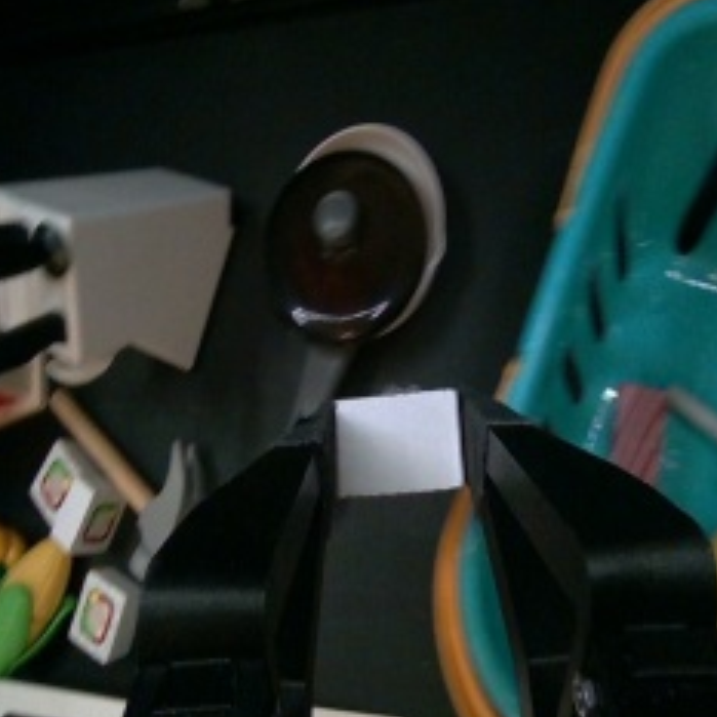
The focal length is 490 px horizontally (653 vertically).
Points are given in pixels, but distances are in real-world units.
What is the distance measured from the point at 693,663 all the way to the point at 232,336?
0.333 m

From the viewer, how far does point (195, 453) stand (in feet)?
1.145

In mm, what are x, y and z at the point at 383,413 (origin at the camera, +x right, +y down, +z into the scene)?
(7, 12, 134)

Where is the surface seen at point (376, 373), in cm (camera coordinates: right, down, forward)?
(1.2, 0.8, 32.3)

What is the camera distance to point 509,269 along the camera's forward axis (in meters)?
0.307

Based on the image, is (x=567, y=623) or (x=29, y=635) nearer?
(x=567, y=623)

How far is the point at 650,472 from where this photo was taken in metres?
0.259

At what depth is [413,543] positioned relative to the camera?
0.970ft

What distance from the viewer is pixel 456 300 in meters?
0.314

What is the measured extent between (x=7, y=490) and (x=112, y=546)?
0.116m

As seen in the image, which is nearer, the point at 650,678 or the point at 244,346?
the point at 650,678

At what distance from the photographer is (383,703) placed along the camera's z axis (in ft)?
0.931

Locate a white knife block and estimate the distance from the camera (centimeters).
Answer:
[103,263], 28.1 centimeters

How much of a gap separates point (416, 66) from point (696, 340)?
233 mm

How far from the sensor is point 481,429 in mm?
119

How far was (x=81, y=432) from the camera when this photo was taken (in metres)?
0.373

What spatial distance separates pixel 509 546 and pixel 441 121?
0.279 m

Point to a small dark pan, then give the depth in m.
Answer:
[355, 232], 0.297 m

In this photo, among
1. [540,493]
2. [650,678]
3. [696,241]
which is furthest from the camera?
[696,241]
